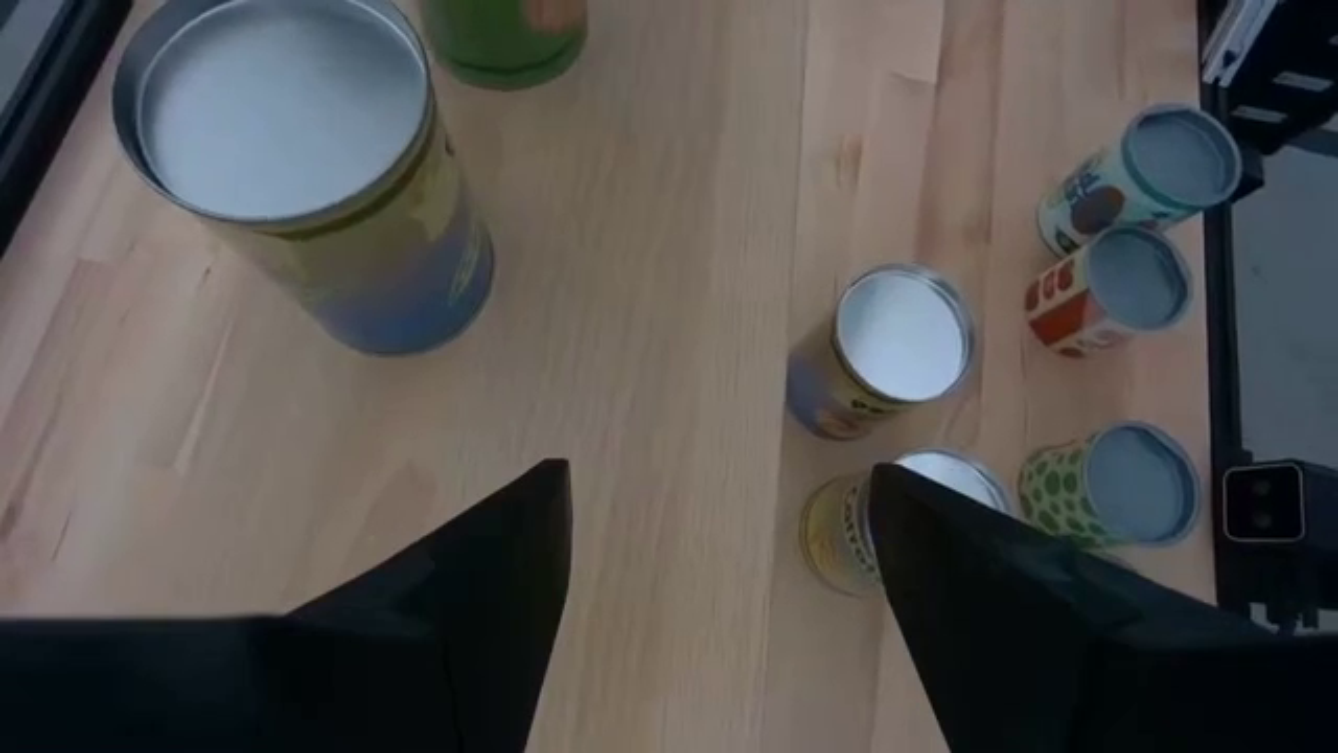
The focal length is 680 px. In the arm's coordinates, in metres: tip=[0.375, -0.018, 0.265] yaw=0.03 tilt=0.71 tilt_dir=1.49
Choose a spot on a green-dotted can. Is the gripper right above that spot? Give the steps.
Green-dotted can: pixel (1109, 488)
Going straight down, the gripper lands at: (672, 567)
Error right in the picture: about 0.235 m
Error up in the picture: about 0.047 m
Picture right, in the arm's axes = (cos(yaw), sin(yaw)) = (cos(0.03), sin(0.03)) = (1.000, 0.030)
Picture up, in the arm's axes = (-sin(yaw), cos(yaw)) = (-0.030, 1.000)
Move = error right * picture right + error up * picture up = 0.235 * (1.000, 0.030) + 0.047 * (-0.030, 1.000) = (0.234, 0.054) m
New position = tip + move = (0.375, -0.018) + (0.234, 0.054) = (0.609, 0.036) m
Length of the move = sqrt(0.234^2 + 0.054^2) = 0.240 m
Lined up (within 0.02 m)? 0.240 >= 0.02, so no
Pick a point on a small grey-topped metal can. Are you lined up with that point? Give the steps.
Small grey-topped metal can: pixel (1159, 176)
Going straight down, the gripper lands at: (672, 567)
Error right in the picture: about 0.273 m
Error up in the picture: about 0.211 m
Picture right, in the arm's axes = (cos(yaw), sin(yaw)) = (cos(0.03), sin(0.03)) = (1.000, 0.030)
Picture up, in the arm's axes = (-sin(yaw), cos(yaw)) = (-0.030, 1.000)
Move = error right * picture right + error up * picture up = 0.273 * (1.000, 0.030) + 0.211 * (-0.030, 1.000) = (0.267, 0.219) m
New position = tip + move = (0.375, -0.018) + (0.267, 0.219) = (0.642, 0.201) m
Length of the move = sqrt(0.267^2 + 0.219^2) = 0.345 m
Lined up (within 0.02 m)? 0.345 >= 0.02, so no
